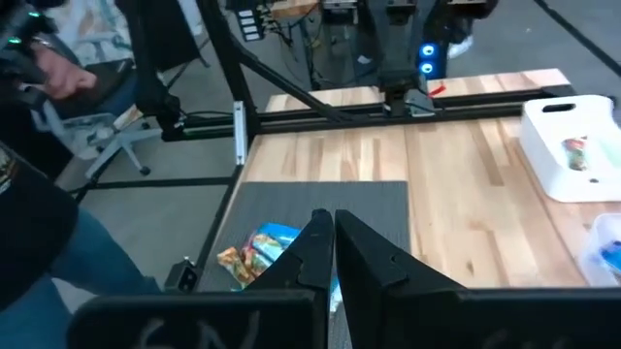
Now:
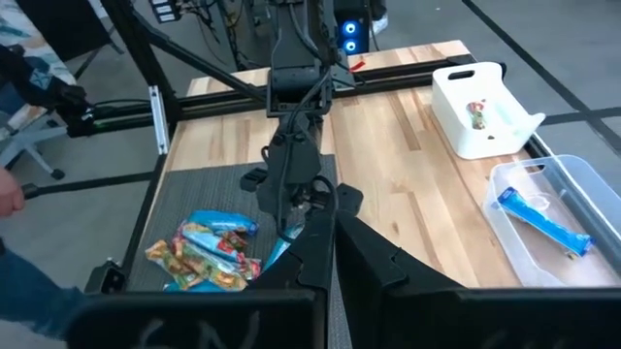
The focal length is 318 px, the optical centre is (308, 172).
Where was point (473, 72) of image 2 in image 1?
[573, 105]
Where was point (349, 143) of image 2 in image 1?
[424, 172]
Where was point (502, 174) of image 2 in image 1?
[607, 225]
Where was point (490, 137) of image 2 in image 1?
[593, 180]
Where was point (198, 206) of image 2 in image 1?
[269, 219]
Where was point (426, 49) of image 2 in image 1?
[516, 77]
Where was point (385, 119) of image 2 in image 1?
[465, 150]
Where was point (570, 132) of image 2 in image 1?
out of view
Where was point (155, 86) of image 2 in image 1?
[240, 102]
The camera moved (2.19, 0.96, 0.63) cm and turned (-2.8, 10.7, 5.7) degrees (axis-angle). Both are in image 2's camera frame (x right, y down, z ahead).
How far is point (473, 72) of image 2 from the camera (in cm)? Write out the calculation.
In image 1: (573, 105)
Lens distortion: small
Corrected for the turn = (573, 105) rotated by (2.8, -10.7, -5.7) degrees = (480, 77)
Disparity in x = 480 - 473 = 7 px, too small to triangulate
Estimated depth: about 66.3 cm
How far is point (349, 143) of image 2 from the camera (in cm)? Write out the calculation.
In image 1: (424, 172)
Lens distortion: small
Corrected for the turn = (424, 172) rotated by (2.8, -10.7, -5.7) degrees = (359, 149)
Disparity in x = 359 - 349 = 10 px
Pixels from centre = 359 - 308 = 51 px
Depth = (focal length * move right - pixels from centre * move ahead) / disparity = (318 * 2.19 - 51 * 0.63) / 10 = (696.42 - 32.13) / 10 = 664.29 / 10 = 66.4 cm
